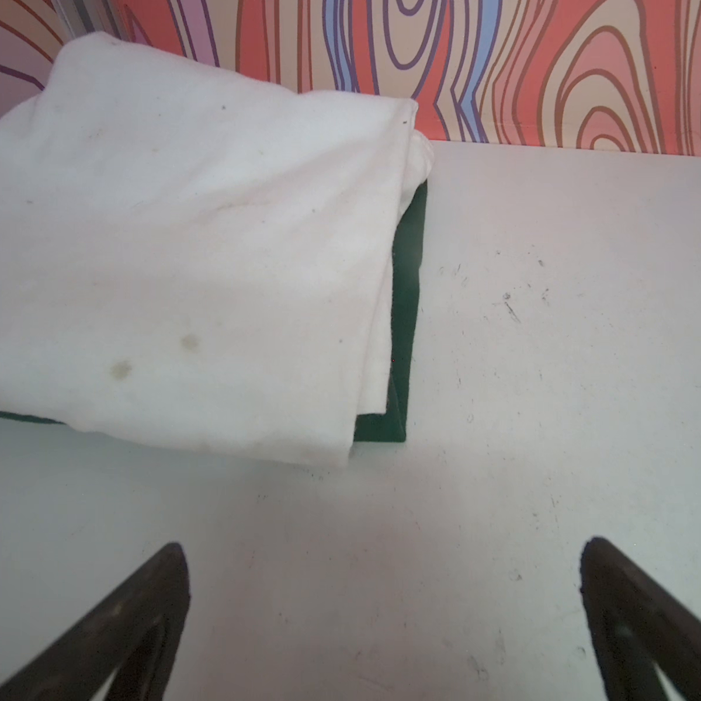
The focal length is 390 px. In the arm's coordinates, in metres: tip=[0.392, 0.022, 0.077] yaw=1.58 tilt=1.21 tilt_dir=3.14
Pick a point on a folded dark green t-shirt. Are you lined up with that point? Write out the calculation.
Folded dark green t-shirt: at (406, 291)
Going straight down, the gripper lands at: (368, 625)
Error right in the image ≈ 0.021 m
Error up in the image ≈ 0.155 m
Image right, in the arm's axes = (cos(yaw), sin(yaw)) = (cos(1.58), sin(1.58)) = (-0.009, 1.000)
Image up, in the arm's axes = (-sin(yaw), cos(yaw)) = (-1.000, -0.009)
Move = error right * image right + error up * image up = 0.021 * (-0.009, 1.000) + 0.155 * (-1.000, -0.009) = (-0.155, 0.020) m
Goal = tip + move = (0.392, 0.022) + (-0.155, 0.020) = (0.237, 0.042) m
Length of the move = sqrt((-0.155)^2 + 0.020^2) = 0.156 m
Lined up (within 0.02 m)? 0.156 >= 0.02, so no
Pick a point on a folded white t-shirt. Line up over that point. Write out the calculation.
Folded white t-shirt: at (131, 254)
Going straight down, the gripper lands at: (368, 625)
Error right in the image ≈ -0.103 m
Error up in the image ≈ 0.113 m
Image right, in the arm's axes = (cos(yaw), sin(yaw)) = (cos(1.58), sin(1.58)) = (-0.009, 1.000)
Image up, in the arm's axes = (-sin(yaw), cos(yaw)) = (-1.000, -0.009)
Move = error right * image right + error up * image up = -0.103 * (-0.009, 1.000) + 0.113 * (-1.000, -0.009) = (-0.112, -0.104) m
Goal = tip + move = (0.392, 0.022) + (-0.112, -0.104) = (0.280, -0.082) m
Length of the move = sqrt((-0.112)^2 + (-0.104)^2) = 0.153 m
Lined up to begin with (within 0.02 m)? 0.153 >= 0.02, so no
